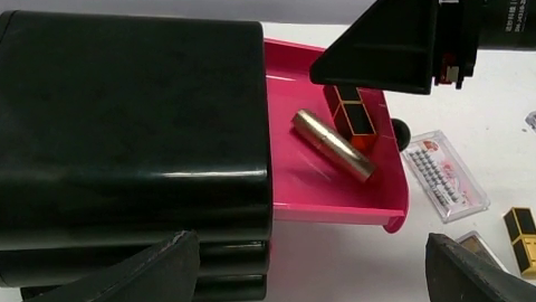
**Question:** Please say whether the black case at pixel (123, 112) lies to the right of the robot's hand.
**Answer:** no

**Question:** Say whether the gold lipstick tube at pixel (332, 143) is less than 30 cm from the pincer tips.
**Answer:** yes

